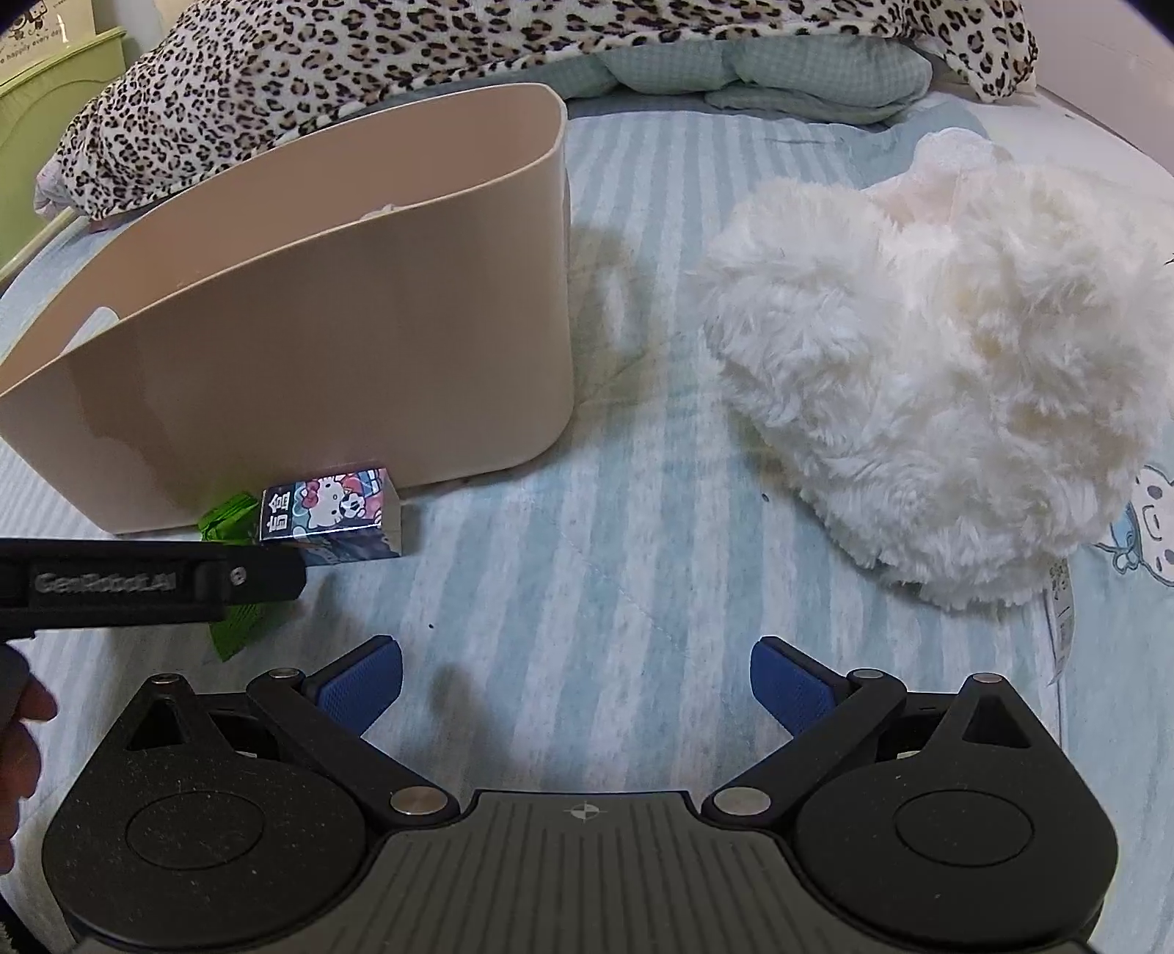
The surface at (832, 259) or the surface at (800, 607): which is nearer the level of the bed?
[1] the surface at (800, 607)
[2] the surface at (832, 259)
1
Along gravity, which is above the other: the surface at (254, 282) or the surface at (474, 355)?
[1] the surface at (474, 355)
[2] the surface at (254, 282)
2
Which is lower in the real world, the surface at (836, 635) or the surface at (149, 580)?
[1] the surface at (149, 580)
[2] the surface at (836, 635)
2
